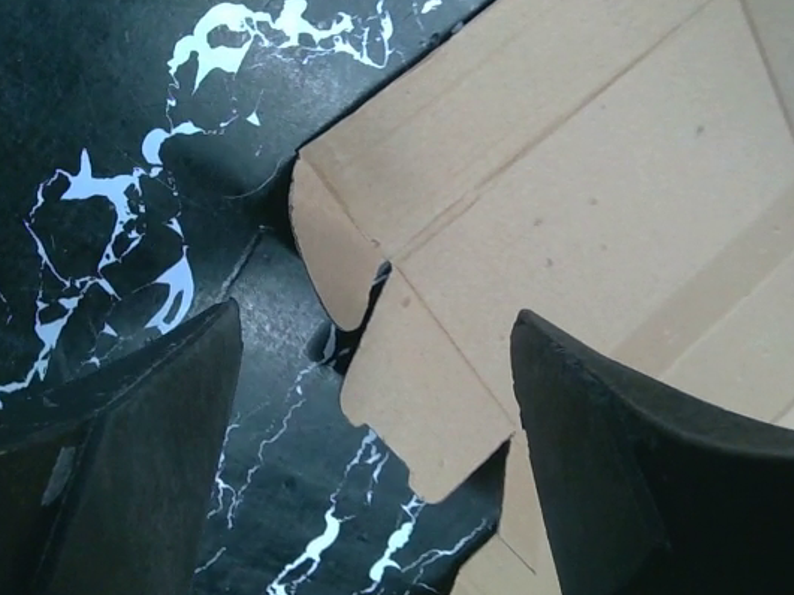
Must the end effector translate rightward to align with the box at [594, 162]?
Yes.
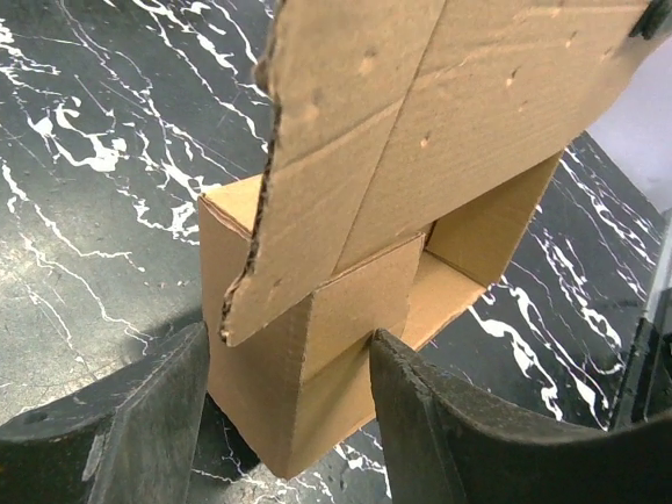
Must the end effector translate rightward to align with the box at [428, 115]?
Yes.
